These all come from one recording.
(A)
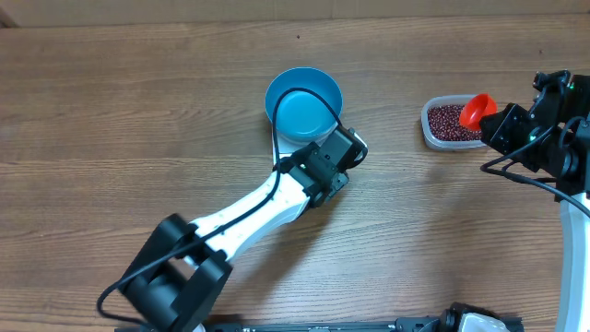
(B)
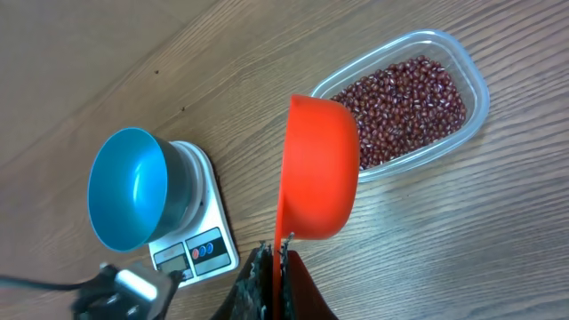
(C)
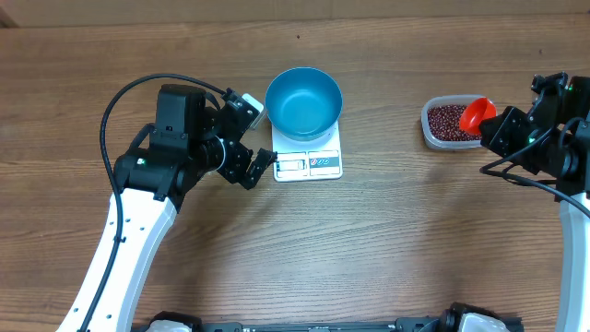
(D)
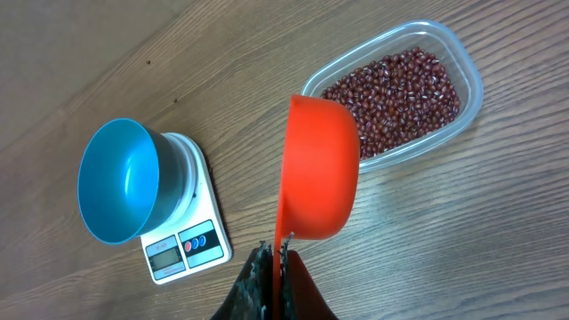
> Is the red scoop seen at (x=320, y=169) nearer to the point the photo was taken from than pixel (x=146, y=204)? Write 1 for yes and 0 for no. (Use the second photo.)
1
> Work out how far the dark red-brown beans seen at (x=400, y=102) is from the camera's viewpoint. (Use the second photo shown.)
30 centimetres.
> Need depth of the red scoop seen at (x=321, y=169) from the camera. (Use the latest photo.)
9 centimetres.
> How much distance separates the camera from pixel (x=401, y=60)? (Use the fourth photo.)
30 centimetres.
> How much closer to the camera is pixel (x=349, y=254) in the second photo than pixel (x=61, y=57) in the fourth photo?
19 centimetres.
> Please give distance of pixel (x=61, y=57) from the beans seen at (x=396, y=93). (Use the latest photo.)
59 centimetres.
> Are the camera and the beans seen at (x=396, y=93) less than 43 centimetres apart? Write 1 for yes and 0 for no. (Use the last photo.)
1
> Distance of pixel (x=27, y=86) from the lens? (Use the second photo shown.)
56 centimetres.
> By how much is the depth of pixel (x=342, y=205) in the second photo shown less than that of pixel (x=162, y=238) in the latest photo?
35 centimetres.
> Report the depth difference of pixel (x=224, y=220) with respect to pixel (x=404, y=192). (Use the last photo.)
10 centimetres.
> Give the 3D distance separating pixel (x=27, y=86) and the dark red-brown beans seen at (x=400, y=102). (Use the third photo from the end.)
68 centimetres.
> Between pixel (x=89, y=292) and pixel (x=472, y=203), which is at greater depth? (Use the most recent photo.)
Pixel (x=89, y=292).
